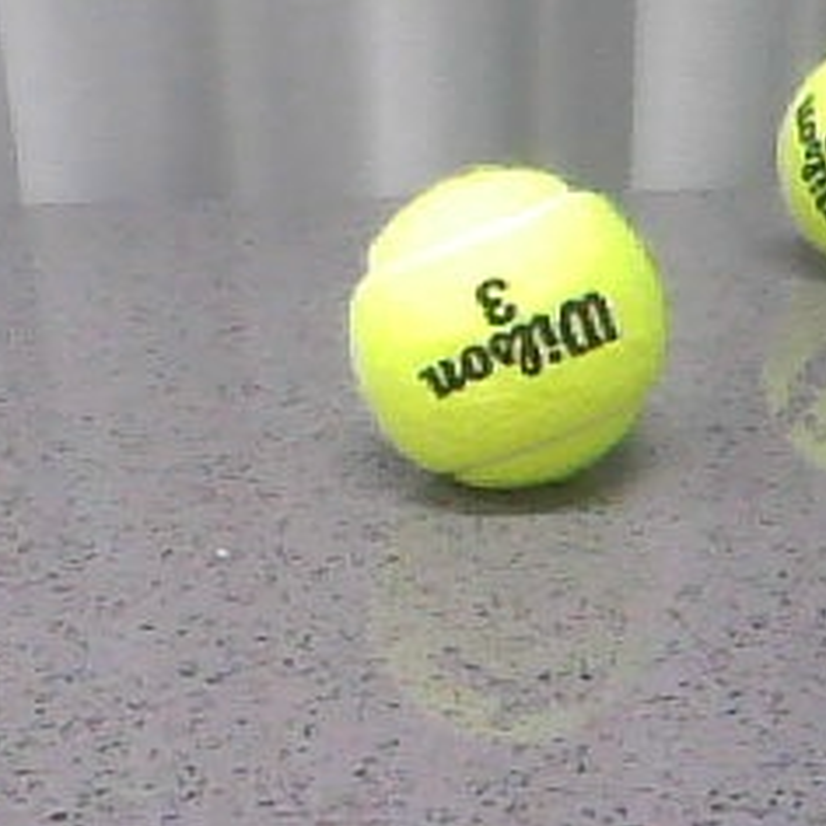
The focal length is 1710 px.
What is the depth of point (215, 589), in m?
0.340
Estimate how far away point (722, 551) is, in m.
0.345
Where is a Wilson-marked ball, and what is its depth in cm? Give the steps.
Location: (509, 330)
Opposite edges: (507, 169), (507, 488)
Apparent span = 488 - 169 = 319 px
Actual span ≈ 6.6 cm
Distance = focal length · actual span / apparent span = 1710 · 6.6 / 319 = 35.4 cm
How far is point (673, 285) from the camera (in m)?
0.514
